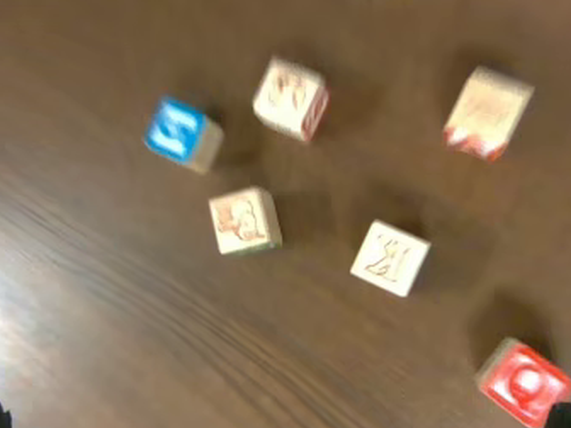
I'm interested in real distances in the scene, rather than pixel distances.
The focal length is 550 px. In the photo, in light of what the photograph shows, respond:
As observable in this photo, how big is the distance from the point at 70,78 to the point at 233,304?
0.201 meters

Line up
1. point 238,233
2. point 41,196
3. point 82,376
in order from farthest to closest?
point 41,196 → point 82,376 → point 238,233

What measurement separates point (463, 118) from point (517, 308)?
10.9 centimetres

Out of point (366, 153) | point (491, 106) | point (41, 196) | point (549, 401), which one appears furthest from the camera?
point (41, 196)

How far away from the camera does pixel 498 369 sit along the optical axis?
275 millimetres

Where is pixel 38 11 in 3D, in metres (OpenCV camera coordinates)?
(-0.184, -0.151, 0.406)

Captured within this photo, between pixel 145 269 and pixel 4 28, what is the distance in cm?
21.9

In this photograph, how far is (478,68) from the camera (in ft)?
1.072

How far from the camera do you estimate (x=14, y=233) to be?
15.23 inches

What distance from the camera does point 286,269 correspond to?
33.8 centimetres

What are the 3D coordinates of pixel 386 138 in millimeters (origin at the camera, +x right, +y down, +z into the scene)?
(60, -45, 334)

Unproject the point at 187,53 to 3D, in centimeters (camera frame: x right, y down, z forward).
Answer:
(-6.6, -10.8, 37.2)

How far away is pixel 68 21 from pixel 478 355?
355 millimetres

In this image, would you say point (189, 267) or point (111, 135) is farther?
point (111, 135)

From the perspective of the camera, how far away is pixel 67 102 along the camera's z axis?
39.0 centimetres

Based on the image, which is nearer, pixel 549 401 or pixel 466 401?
pixel 549 401

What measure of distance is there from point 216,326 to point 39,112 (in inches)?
7.99

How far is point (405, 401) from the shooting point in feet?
1.025

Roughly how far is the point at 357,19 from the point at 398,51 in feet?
0.111

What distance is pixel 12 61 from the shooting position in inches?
15.96

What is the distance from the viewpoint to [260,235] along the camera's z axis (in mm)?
313

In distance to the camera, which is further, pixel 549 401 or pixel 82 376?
pixel 82 376

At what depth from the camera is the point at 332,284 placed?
1.084 feet
